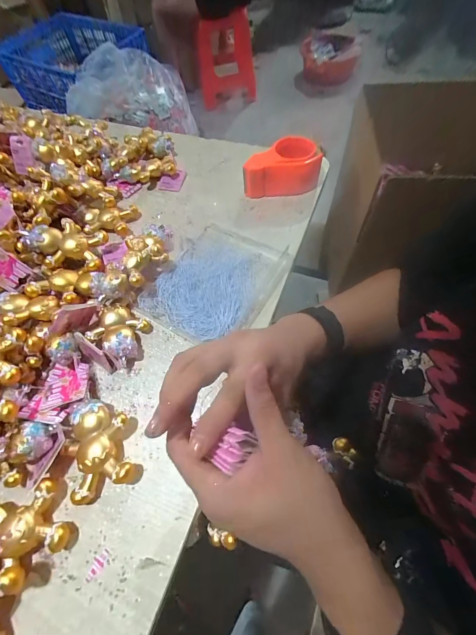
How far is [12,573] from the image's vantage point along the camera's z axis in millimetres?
270

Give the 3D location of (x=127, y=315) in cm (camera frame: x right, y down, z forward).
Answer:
(-16.7, -0.3, 42.8)

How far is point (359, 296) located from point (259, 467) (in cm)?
27.8

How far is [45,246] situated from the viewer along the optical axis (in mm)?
447

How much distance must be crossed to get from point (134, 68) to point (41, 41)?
0.966 metres

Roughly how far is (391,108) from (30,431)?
820mm

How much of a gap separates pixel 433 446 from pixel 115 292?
1.365 feet

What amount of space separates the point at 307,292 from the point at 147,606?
1.121 m

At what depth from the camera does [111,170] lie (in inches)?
23.39

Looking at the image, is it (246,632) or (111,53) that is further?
(111,53)

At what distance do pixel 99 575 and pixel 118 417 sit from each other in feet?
0.509

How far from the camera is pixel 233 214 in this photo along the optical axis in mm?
545

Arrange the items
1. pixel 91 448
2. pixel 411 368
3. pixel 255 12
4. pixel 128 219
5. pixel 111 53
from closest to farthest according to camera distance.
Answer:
pixel 411 368 → pixel 91 448 → pixel 128 219 → pixel 111 53 → pixel 255 12

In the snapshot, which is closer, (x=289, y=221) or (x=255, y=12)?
(x=289, y=221)

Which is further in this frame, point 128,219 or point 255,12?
point 255,12

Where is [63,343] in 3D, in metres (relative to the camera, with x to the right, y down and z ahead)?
(-0.240, 0.036, 0.390)

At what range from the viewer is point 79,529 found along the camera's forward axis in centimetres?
31.6

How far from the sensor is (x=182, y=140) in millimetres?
651

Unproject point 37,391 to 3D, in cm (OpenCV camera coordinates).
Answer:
(-27.1, 9.9, 38.4)

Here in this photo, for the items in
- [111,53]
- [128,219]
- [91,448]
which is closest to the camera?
[91,448]

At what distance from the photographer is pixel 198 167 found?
0.620m

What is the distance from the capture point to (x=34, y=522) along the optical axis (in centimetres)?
30.4

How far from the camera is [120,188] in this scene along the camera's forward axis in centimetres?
58.4
